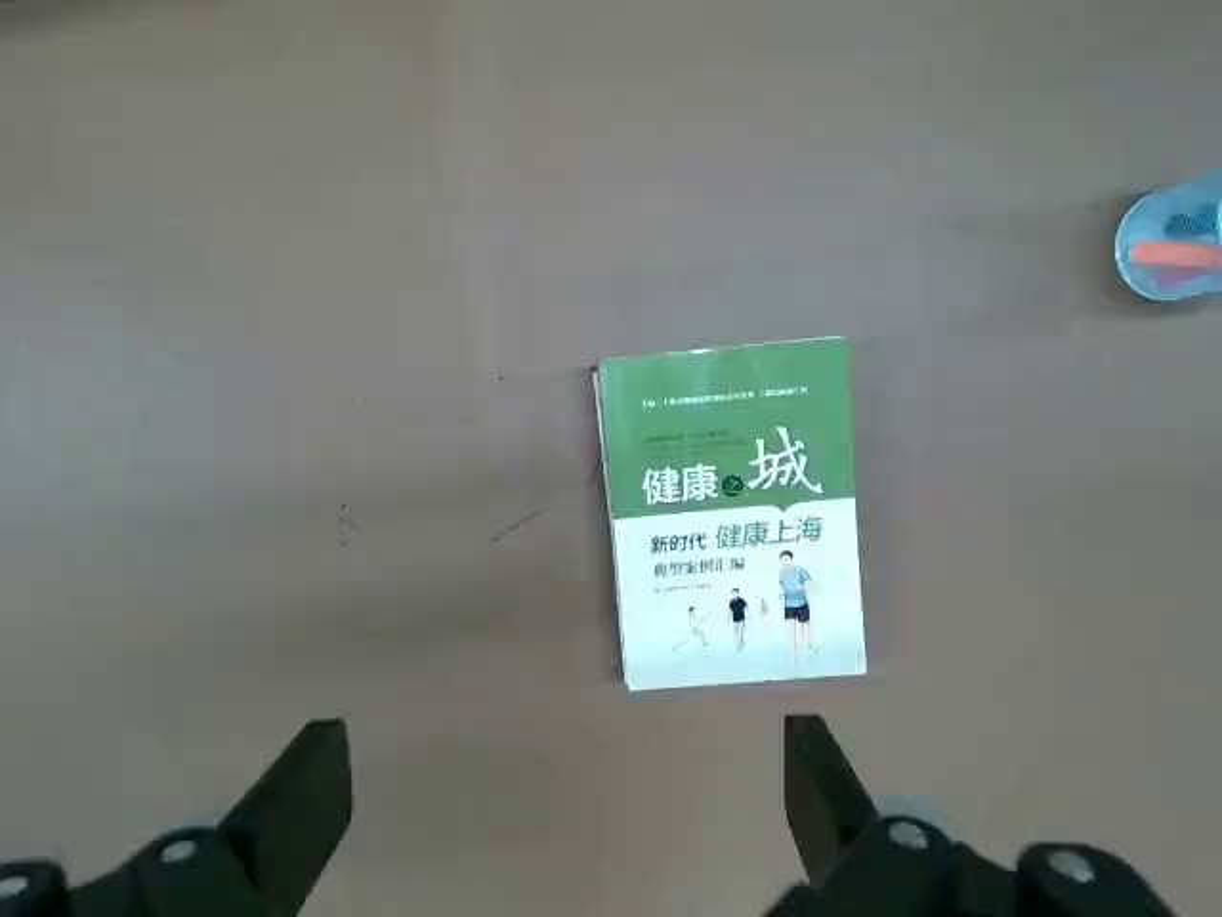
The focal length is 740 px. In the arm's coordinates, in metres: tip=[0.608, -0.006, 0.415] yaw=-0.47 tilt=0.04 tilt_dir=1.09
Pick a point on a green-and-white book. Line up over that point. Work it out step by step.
Green-and-white book: at (728, 512)
Going straight down, the gripper lands at: (604, 494)
Offset right in the image ~ 0.088 m
Offset up in the image ~ -0.009 m
Image right, in the arm's axes = (cos(yaw), sin(yaw)) = (cos(-0.47), sin(-0.47)) = (0.892, -0.453)
Image up, in the arm's axes = (-sin(yaw), cos(yaw)) = (0.453, 0.892)
Move = offset right * image right + offset up * image up = 0.088 * (0.892, -0.453) + (-0.009) * (0.453, 0.892) = (0.074, -0.048) m
New position = tip + move = (0.608, -0.006) + (0.074, -0.048) = (0.682, -0.054) m
Distance to move = sqrt(0.074**2 + (-0.048)**2) = 0.088 m
Lined up already (within 0.02 m)? 0.088 >= 0.02, so no
